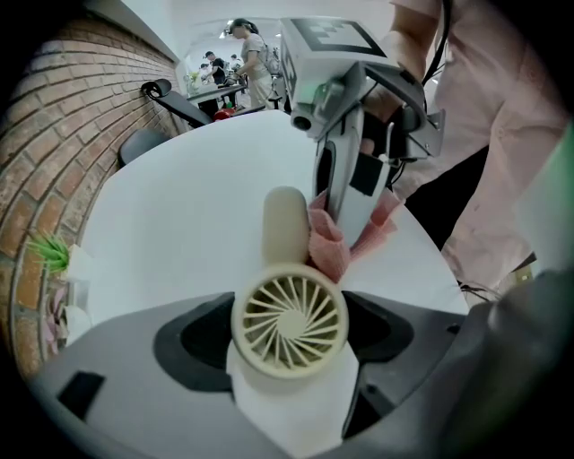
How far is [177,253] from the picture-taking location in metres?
0.122

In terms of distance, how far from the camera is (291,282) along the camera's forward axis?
0.089 meters

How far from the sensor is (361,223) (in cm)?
8.2

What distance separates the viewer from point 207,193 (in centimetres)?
16.5

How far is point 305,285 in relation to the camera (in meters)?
0.088

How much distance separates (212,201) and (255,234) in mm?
77

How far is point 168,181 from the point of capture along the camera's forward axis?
17.6 cm

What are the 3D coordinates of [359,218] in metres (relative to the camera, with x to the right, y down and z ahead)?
(0.046, -0.006, 0.081)

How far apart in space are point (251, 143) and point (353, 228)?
244 mm

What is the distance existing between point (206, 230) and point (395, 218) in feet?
0.789

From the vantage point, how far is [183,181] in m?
0.176

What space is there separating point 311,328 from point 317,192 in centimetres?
11.7

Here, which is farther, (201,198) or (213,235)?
(201,198)

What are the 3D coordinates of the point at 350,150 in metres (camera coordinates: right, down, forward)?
(0.036, -0.045, 0.067)

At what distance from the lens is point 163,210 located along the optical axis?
0.485 ft

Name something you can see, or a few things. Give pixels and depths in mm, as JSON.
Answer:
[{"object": "cloth", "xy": [327, 244], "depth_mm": 84}]

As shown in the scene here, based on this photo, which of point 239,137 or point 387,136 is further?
point 239,137

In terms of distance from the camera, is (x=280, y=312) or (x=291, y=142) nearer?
(x=280, y=312)
